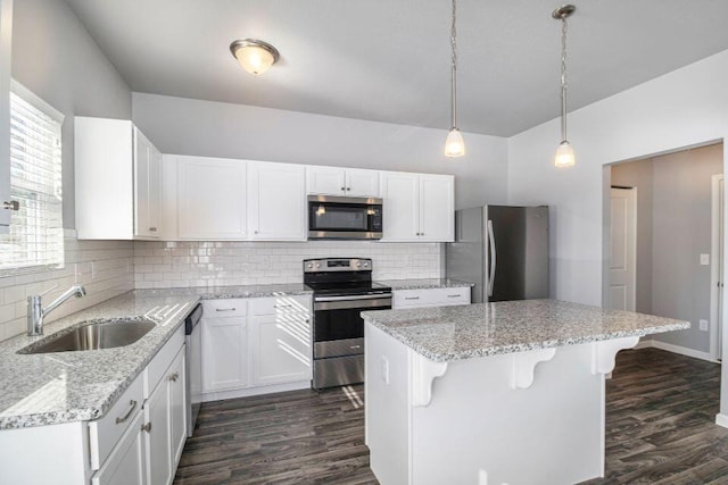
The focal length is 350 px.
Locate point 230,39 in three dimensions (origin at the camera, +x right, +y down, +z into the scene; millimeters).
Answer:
(-911, -1388, 2408)

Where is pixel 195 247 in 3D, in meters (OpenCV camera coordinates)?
(-1.63, 0.04, 3.41)

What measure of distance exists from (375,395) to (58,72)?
256 centimetres

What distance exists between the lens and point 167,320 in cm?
202

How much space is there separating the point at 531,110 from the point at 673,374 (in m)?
3.05

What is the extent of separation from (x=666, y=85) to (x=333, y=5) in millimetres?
2815

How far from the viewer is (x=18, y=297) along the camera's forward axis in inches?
65.2

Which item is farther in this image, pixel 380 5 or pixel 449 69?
pixel 449 69

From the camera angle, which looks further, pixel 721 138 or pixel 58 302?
pixel 721 138

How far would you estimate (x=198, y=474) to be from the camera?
2062 mm

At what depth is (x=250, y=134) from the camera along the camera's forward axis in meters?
3.62

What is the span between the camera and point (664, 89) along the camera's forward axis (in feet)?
9.62

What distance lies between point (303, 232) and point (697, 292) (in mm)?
4522

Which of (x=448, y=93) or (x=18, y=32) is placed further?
(x=448, y=93)

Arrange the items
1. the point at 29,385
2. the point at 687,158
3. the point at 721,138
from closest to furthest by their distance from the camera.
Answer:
the point at 29,385, the point at 721,138, the point at 687,158

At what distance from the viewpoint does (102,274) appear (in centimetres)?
255

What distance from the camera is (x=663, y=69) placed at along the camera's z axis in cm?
285

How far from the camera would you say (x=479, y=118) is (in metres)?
3.98

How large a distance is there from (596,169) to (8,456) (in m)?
4.35

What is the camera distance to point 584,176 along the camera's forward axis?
3.66 m

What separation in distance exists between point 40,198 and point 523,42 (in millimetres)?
3081

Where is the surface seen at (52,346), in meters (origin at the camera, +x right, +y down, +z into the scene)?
(-1.46, 0.49, 1.66)

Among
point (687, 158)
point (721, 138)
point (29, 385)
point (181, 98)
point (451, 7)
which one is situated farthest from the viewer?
point (687, 158)
